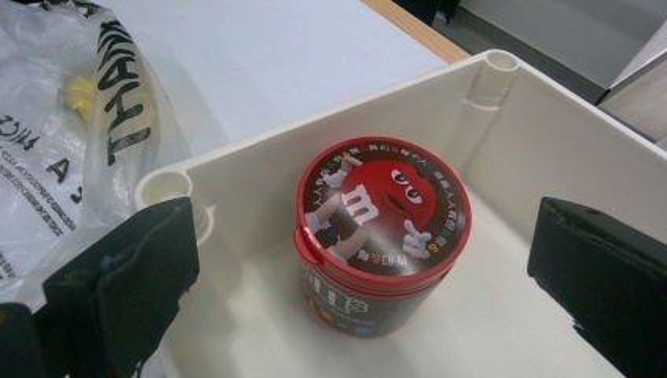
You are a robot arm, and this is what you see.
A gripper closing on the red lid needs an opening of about 6.2 cm.
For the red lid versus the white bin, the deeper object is the white bin.
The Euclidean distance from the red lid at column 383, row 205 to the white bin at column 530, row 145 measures 11.5 cm.
